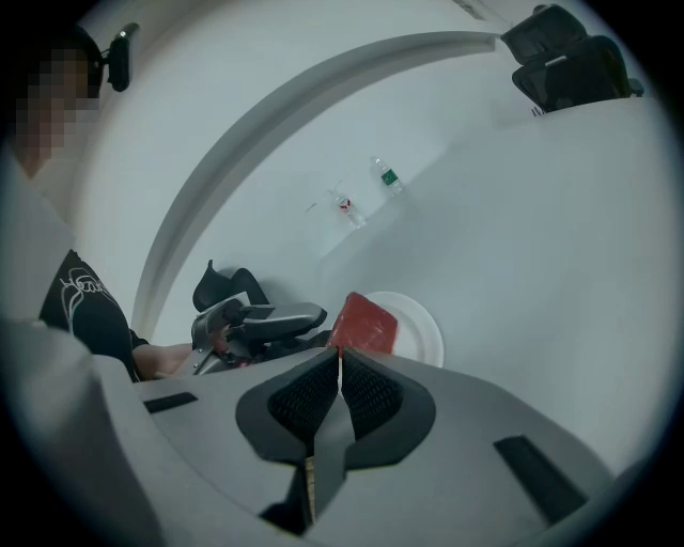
Depth estimate for the point at [312, 290], please.
Answer:
approx. 873 millimeters
What distance separates the point at [245, 279] from the camera?
Answer:
approx. 687 millimeters
How far back from the lens is the point at [377, 128]?
Answer:
approx. 651 millimeters
Estimate the distance between the camera and the point at [231, 211].
Answer:
approx. 691 millimeters
Distance, the point at [245, 279] to the point at [242, 145]?
Answer:
approx. 657 millimeters
Straight-line distance, the point at [190, 272] to the point at [312, 290]?
Answer:
approx. 743 millimeters
Tell me by how much the point at [190, 272] is farther from the camera than the point at [242, 145].
Answer:
approx. 151 millimeters
